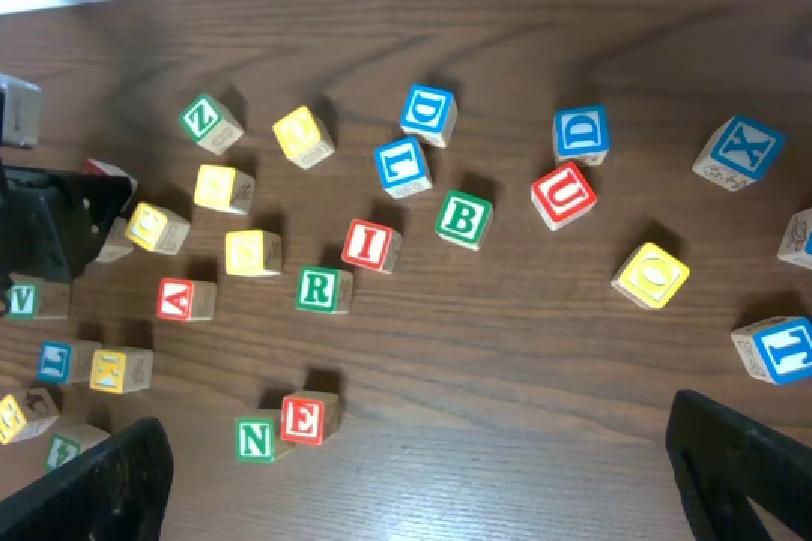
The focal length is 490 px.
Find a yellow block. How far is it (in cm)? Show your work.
Location: (296, 129)
Edges: (280, 142), (316, 121)
Apparent size = sqrt((316 - 280)^2 + (142 - 121)^2) = 42 px
Real size ≈ 3.1 cm
Depth = focal length * real size / apparent size = 490 * 3.1 / 42 = 36.2 cm
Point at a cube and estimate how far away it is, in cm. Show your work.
Location: (651, 277)
Edges: (633, 300), (667, 254)
Apparent size = sqrt((667 - 633)^2 + (300 - 254)^2) = 57 px
Real size ≈ 3.3 cm
Depth = focal length * real size / apparent size = 490 * 3.3 / 57 = 28.4 cm
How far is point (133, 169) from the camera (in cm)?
41.9
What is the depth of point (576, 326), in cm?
32.4
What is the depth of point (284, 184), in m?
0.383
